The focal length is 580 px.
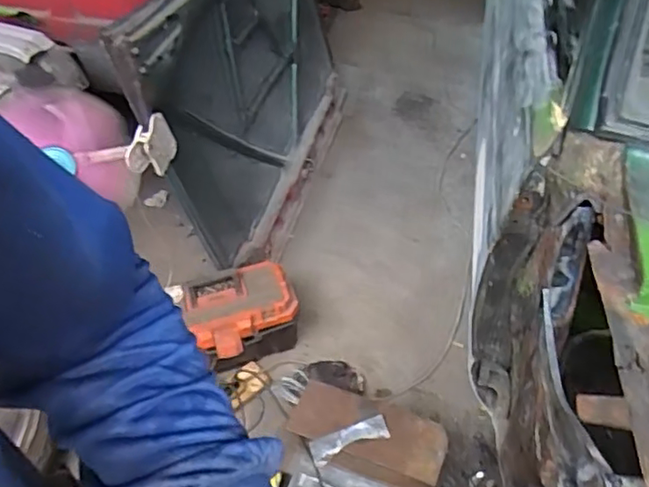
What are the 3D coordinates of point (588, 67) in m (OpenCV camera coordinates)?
(0.321, -0.215, 0.675)

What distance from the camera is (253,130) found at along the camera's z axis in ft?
6.150

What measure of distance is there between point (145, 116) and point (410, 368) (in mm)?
956

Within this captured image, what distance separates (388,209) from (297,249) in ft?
1.291

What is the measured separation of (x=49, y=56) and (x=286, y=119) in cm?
76.6

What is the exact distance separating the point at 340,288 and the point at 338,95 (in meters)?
0.997

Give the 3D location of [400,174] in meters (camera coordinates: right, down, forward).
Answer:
(0.302, -0.274, 2.260)

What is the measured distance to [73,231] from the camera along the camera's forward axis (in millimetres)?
325

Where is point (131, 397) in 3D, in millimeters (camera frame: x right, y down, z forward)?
(-112, 90, 361)

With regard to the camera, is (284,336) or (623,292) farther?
(284,336)

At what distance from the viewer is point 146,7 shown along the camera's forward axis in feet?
4.231

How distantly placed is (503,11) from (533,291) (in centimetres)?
63.6

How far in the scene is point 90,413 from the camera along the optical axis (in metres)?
0.361

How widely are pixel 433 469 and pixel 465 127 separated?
177.1 centimetres

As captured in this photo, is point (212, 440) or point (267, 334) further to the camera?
point (267, 334)

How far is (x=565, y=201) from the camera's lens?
25.85 inches

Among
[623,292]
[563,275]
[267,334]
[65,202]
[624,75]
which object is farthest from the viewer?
[267,334]

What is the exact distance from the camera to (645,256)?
53.3 centimetres

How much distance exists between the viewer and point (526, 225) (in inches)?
29.83

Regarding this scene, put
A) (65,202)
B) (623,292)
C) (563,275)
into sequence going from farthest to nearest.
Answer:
(563,275) > (623,292) > (65,202)

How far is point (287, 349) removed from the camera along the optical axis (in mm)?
1664

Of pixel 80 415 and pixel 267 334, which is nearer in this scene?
pixel 80 415

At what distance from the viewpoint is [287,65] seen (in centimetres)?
201.6
